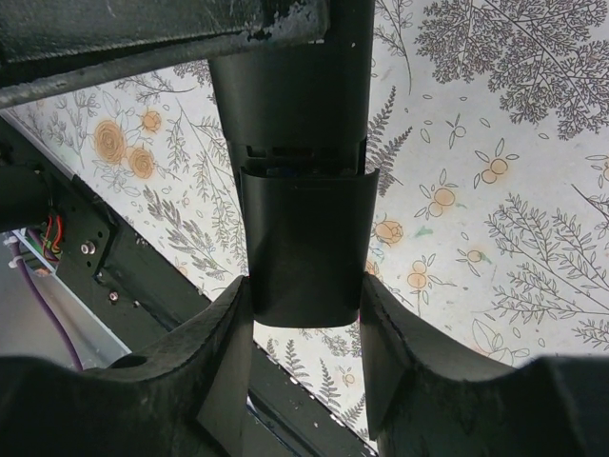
Guess how far the spot at <326, 383> is from the lens. Reply in plain English.

Around 33.6 centimeters.

Please determine how far apart the spot at <87, 173> and the spot at <401, 436> are. Reply in plain English.

They're about 40.8 centimeters apart.

Hey, which is nearer the camera, the spot at <87, 173> or the spot at <343, 428>? Reply in plain English.

The closer one is the spot at <343, 428>.

What's the z-distance of the spot at <85, 159> from the camera? Reply in plain English.

Approximately 39.5 centimeters.

how far the spot at <132, 110> from the spot at <326, 383>
Reply in plain English.

Straight line: 28.3 centimeters.

What's the z-distance of the spot at <132, 110> from the camera? Reply in plain English.

Approximately 35.6 centimeters.

